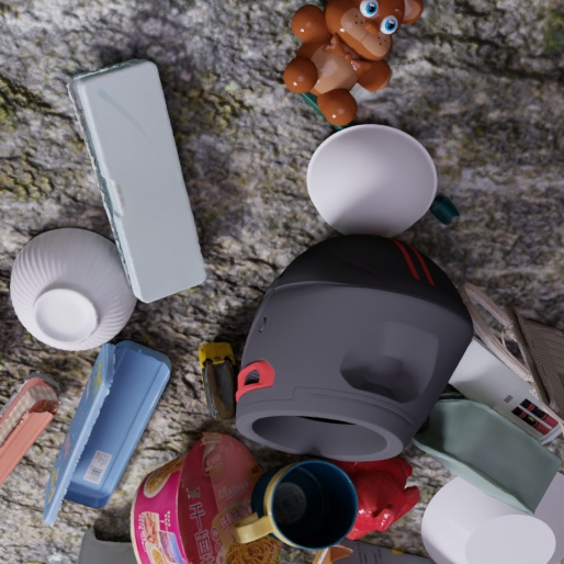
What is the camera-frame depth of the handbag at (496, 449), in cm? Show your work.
Edge pixels: (429, 414), (547, 489)
True size across the view ≈ 13.5 cm
Size in the image = √((547 − 429)² + (489 − 414)²) = 140 px
Focal length ≈ 1010 px
Distance = focal length × true size / size in the image = 1010 × 13.5 / 140 = 97.4 cm
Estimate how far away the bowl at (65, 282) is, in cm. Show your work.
Edge pixels: (10, 299), (136, 299)
True size across the view ≈ 11.4 cm
Size in the image = 136 − 10 = 126 px
Distance = focal length × true size / size in the image = 1010 × 11.4 / 126 = 91.4 cm
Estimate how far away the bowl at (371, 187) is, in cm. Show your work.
Edge pixels: (306, 180), (437, 180)
True size across the view ≈ 11.0 cm
Size in the image = 437 − 306 = 131 px
Distance = focal length × true size / size in the image = 1010 × 11.0 / 131 = 84.8 cm
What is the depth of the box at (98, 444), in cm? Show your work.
Edge pixels: (126, 341), (49, 525)
True size across the view ≈ 19.8 cm
Size in the image = √((126 − 49)² + (525 − 341)²) = 199 px
Distance = focal length × true size / size in the image = 1010 × 19.8 / 199 = 100.5 cm
